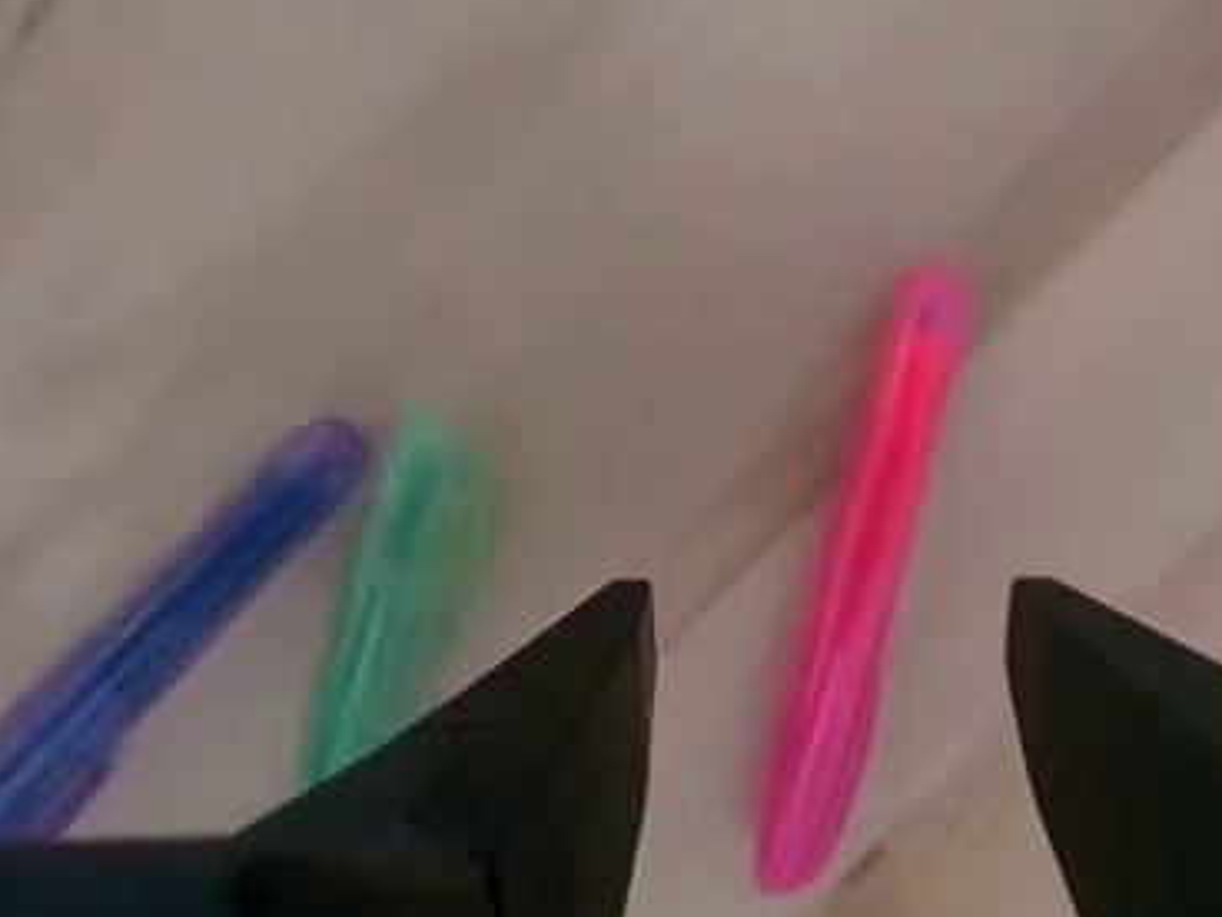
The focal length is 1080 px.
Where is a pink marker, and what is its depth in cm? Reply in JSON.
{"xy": [858, 612], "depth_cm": 14.4}
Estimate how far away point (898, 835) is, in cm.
16.2
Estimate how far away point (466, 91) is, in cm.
12.8
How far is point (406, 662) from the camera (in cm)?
14.1
